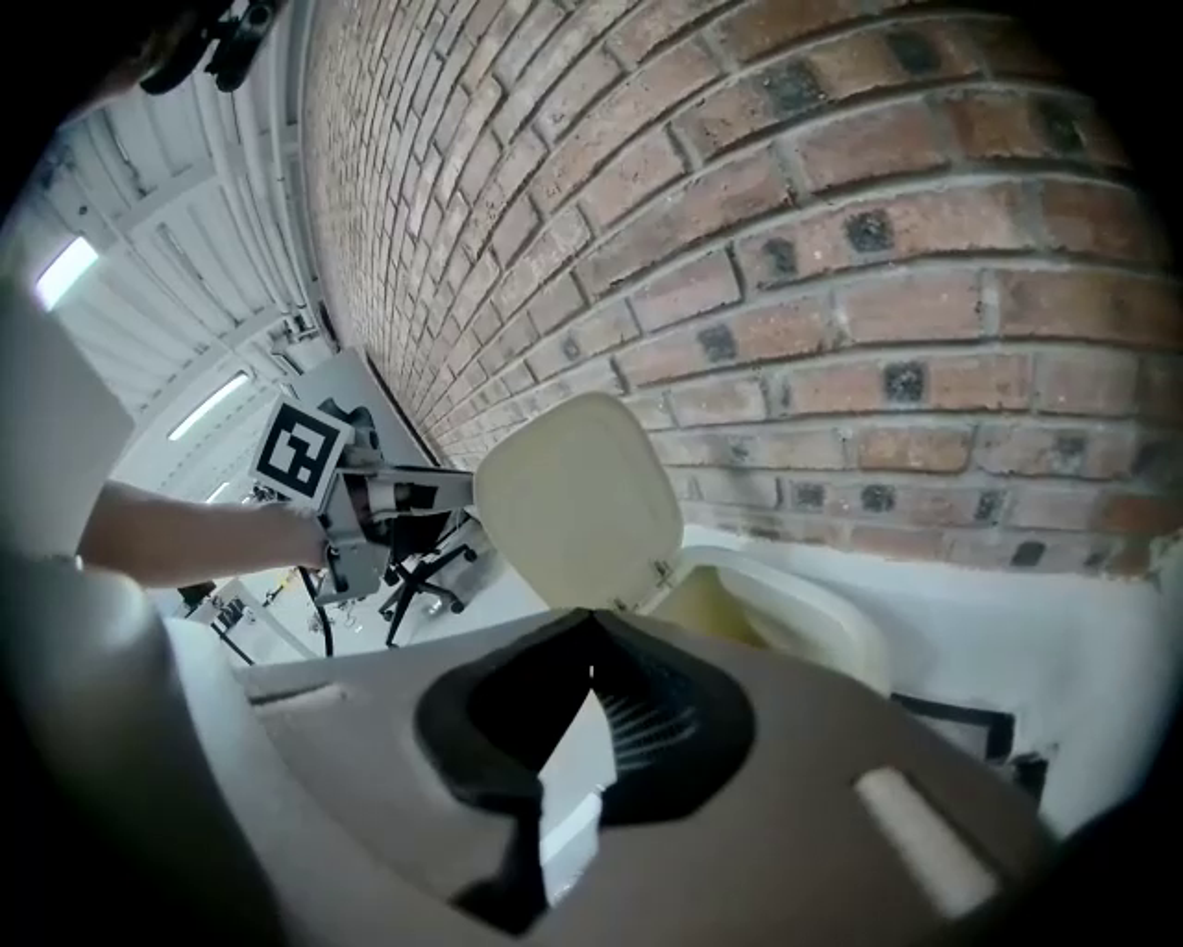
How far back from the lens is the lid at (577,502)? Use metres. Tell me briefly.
From the lens, the lid at (577,502) is about 0.269 metres away.
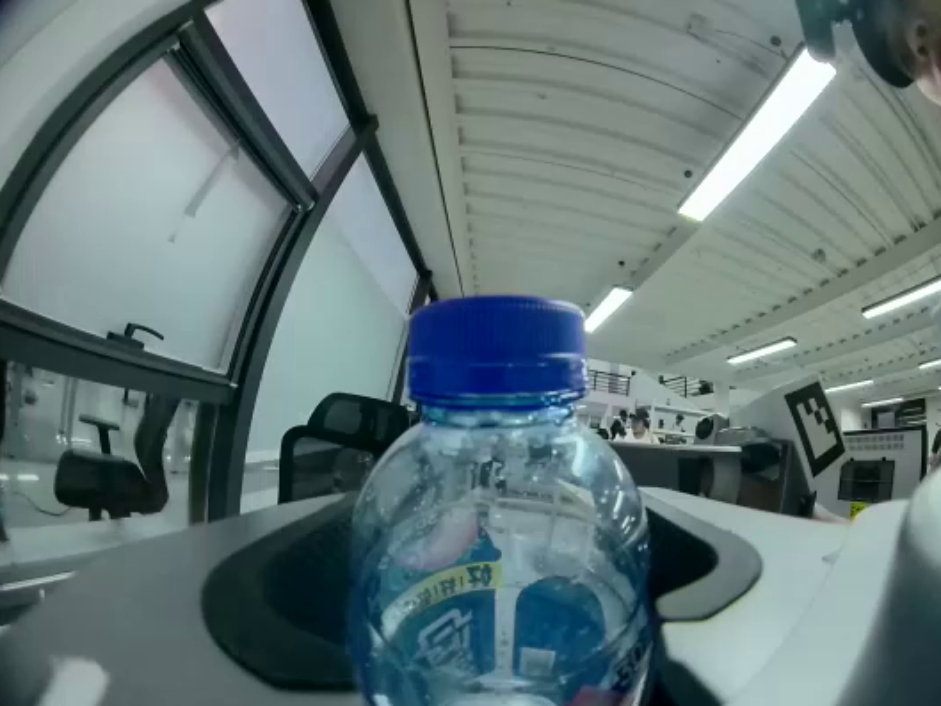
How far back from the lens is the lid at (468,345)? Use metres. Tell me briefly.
From the lens, the lid at (468,345) is about 0.077 metres away.
